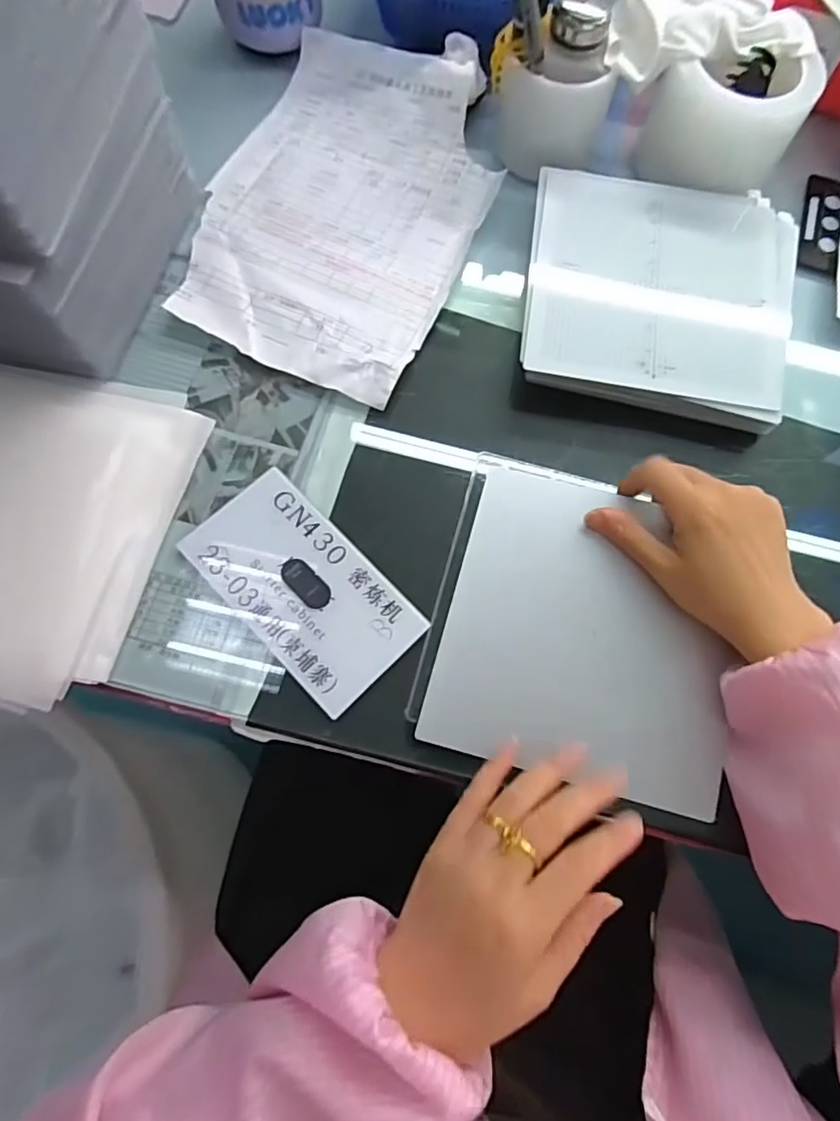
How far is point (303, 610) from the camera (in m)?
0.358
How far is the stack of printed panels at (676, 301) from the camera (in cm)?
42.9
